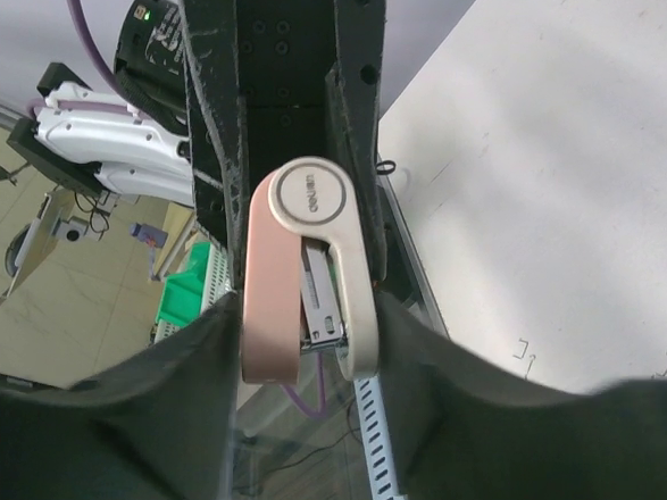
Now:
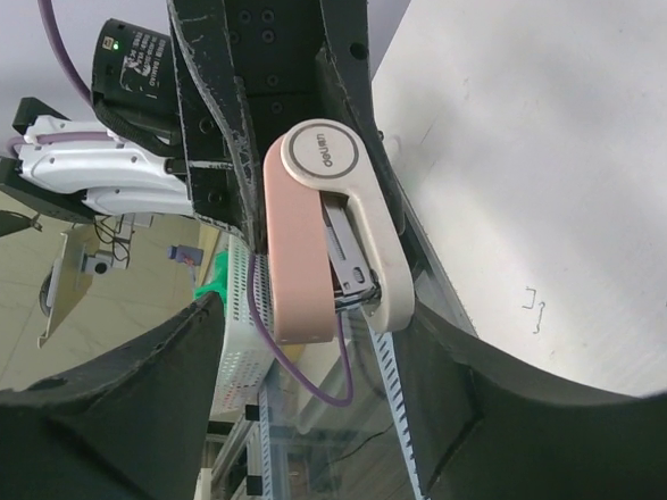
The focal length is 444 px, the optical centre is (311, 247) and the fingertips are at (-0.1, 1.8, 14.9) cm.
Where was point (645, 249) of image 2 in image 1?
[638, 326]
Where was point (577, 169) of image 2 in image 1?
[582, 243]
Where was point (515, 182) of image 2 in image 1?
[521, 240]
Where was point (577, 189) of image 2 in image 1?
[580, 260]
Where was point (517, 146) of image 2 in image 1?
[526, 209]
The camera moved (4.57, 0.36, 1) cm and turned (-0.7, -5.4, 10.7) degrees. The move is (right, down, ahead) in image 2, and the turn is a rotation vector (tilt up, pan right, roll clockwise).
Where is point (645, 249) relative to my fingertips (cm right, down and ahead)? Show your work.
In image 1: (638, 326)
Lens distortion: small
With the camera's turn undone = (638, 326) rotated by (0.7, 5.4, -10.7) degrees = (716, 256)
Shift in x = 716 - 645 = 71 px
Pixels from centre = 716 - 311 = 405 px
Depth = (focal length * move right - pixels from centre * move ahead) / shift = (444 * 4.57 - 405 * 1) / 71 = (2029.08 - 405) / 71 = 1624.08 / 71 = 22.9 cm
Right of the camera ~ 17.5 cm
Down from the camera ~ 0.1 cm
From the fingertips = (right, down, depth) - fingertips = (17.5, 0.1, 22.9) - (-0.1, 1.8, 14.9) = (17.6, -1.7, 8.0) cm
If I closed now, would that point be between the fingertips? no
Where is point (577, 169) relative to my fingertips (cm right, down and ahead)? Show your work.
In image 1: (582, 243)
Lens distortion: small
With the camera's turn undone = (582, 243) rotated by (0.7, 5.4, -10.7) degrees = (637, 180)
Shift in x = 637 - 577 = 60 px
Pixels from centre = 637 - 311 = 326 px
Depth = (focal length * move right - pixels from centre * move ahead) / shift = (444 * 4.57 - 326 * 1) / 60 = (2029.08 - 326) / 60 = 1703.08 / 60 = 28.4 cm
Right of the camera ~ 17.3 cm
Down from the camera ~ -5.0 cm
From the fingertips = (right, down, depth) - fingertips = (17.3, -5.0, 28.4) - (-0.1, 1.8, 14.9) = (17.4, -6.8, 13.5) cm
If I closed now, would that point be between the fingertips? no
